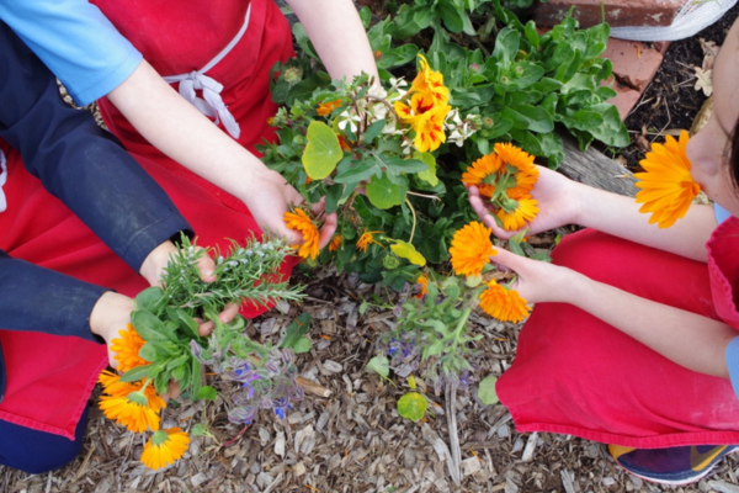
[INFO] width (the orange calendula flower @ (666,181)): 8.5 centimeters
[INFO] range to the red brick @ (631,70): 114.8 centimeters
